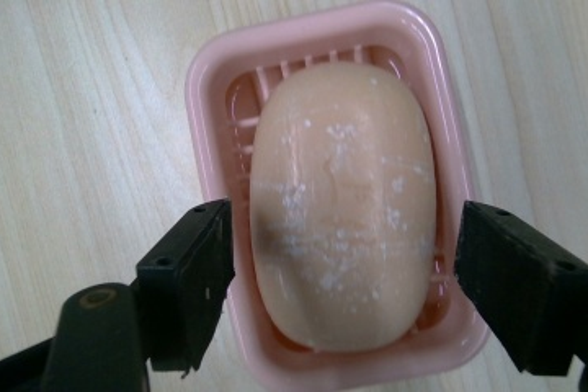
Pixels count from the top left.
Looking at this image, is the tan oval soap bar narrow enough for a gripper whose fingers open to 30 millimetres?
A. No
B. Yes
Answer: A.
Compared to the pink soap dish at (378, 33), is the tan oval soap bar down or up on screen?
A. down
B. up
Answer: A.
